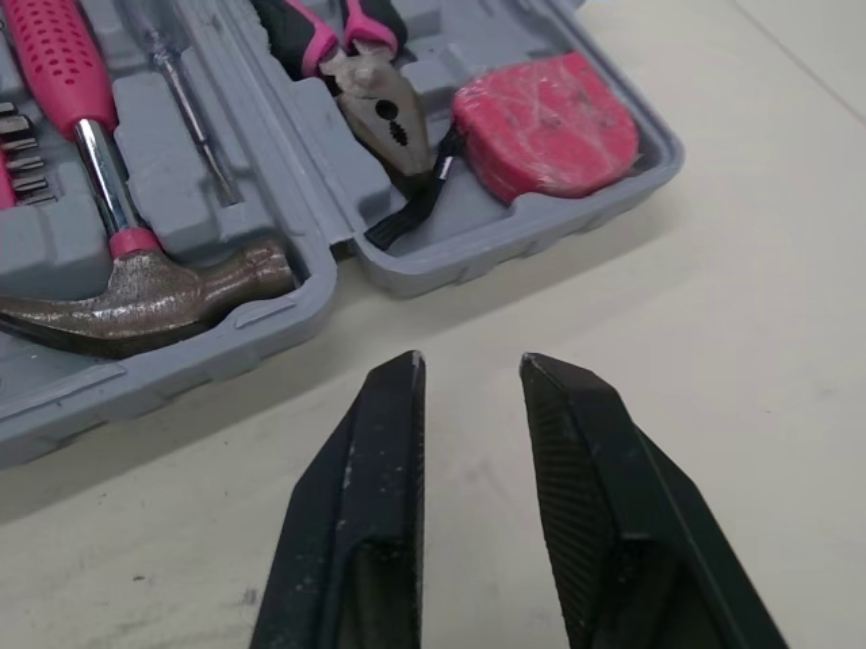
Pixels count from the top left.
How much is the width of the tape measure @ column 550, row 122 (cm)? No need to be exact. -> 6 centimeters
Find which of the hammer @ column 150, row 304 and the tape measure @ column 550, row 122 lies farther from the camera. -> the tape measure
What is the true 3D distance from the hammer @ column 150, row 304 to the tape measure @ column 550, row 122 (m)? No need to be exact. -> 0.13 meters
